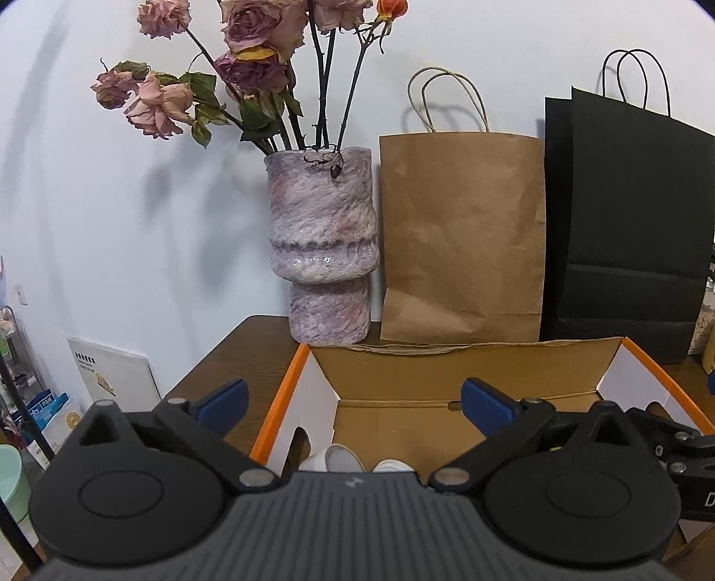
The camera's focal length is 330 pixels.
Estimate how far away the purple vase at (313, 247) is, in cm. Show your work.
Actual span ≈ 12.2 cm
Edges: (272, 250), (376, 244)
Span in pixels = √((376 - 272)² + (250 - 244)²) = 104 px
Distance = focal length · actual span / span in pixels = 330 · 12.2 / 104 = 38.7 cm
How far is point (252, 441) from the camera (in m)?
0.270
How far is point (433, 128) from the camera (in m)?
0.388
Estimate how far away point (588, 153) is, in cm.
26.9
